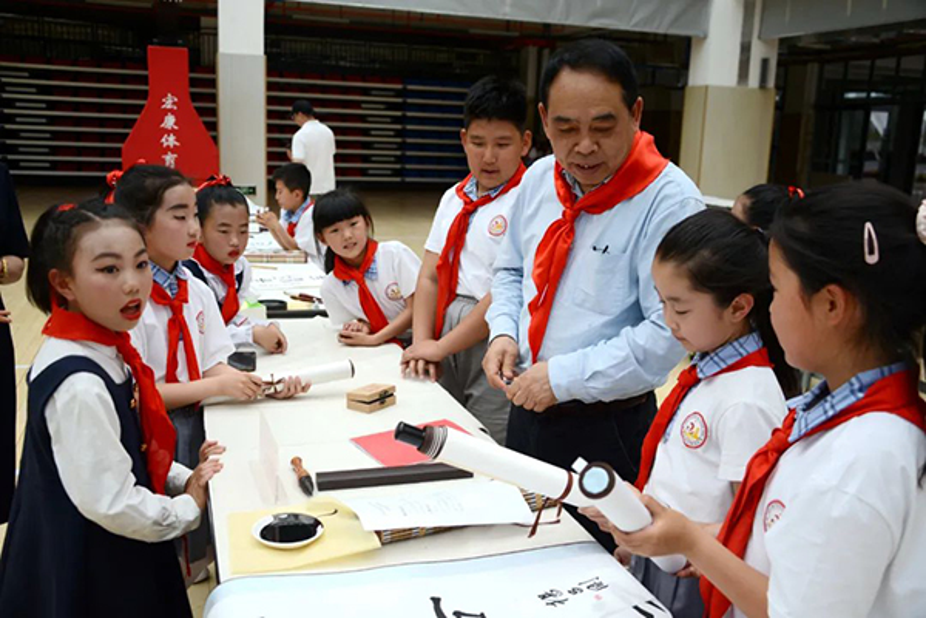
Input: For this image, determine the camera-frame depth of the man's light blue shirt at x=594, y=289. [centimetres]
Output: ~218.0 cm
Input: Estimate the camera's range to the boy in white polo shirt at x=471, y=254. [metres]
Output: ~2.829 m
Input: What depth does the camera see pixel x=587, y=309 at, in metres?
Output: ~2.194 m
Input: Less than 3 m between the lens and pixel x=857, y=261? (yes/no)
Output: yes
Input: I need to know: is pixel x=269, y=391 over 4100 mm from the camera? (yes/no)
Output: no
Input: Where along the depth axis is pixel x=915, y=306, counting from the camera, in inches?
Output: ~58.9 in
